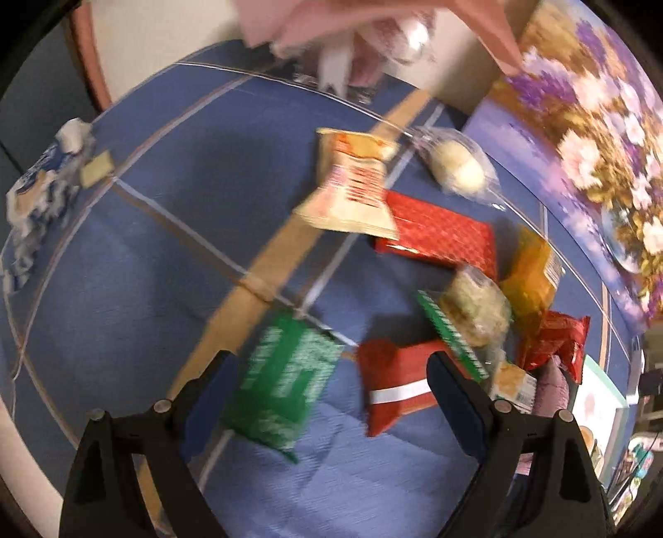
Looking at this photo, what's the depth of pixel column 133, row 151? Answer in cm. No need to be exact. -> 18
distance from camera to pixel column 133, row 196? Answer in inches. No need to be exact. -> 7
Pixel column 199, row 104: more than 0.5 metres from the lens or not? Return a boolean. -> false
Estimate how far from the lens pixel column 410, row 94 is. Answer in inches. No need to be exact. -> 11
